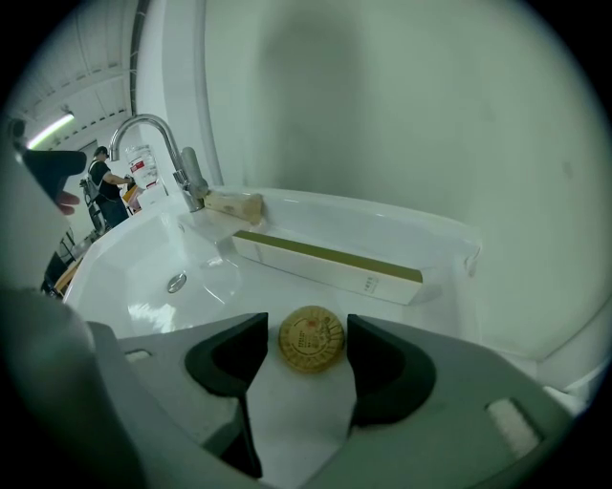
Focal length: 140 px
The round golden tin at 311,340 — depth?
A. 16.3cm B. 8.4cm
B
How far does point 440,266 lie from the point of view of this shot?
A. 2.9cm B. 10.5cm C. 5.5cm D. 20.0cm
B
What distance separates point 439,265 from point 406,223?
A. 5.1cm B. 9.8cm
A
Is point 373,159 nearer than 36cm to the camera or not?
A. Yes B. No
A
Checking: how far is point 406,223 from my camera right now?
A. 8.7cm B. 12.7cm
B
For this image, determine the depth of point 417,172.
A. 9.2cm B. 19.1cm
B
